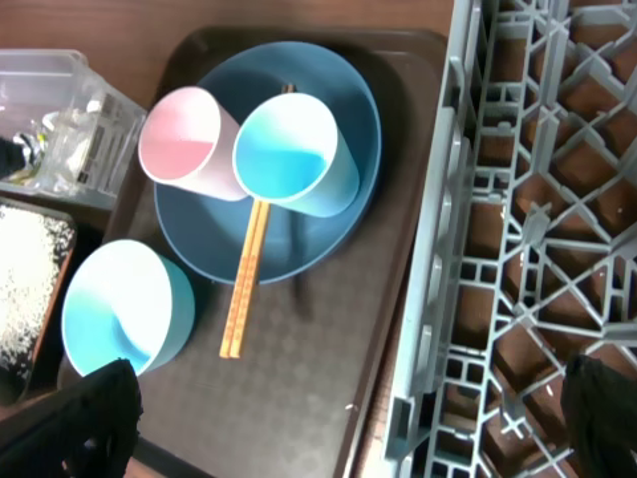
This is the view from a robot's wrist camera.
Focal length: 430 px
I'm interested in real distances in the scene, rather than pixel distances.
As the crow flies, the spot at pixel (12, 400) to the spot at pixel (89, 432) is 16.7 in.
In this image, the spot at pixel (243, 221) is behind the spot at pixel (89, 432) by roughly 12.2 in.
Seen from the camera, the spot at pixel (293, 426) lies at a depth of 13.2 in.
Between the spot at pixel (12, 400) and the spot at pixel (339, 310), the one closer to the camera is the spot at pixel (339, 310).
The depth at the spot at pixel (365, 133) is 13.2 in.
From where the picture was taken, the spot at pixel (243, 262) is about 12.6 in away.
